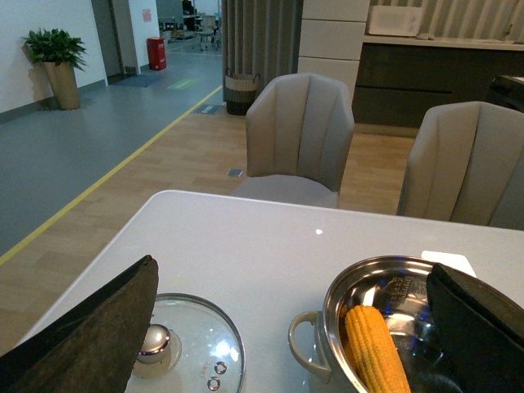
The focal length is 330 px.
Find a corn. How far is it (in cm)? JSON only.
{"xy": [379, 368], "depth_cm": 32.7}
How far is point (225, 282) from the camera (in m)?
0.591
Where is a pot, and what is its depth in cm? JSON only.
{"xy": [385, 282], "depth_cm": 42.8}
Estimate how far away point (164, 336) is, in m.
0.403
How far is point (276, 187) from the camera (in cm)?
150.5
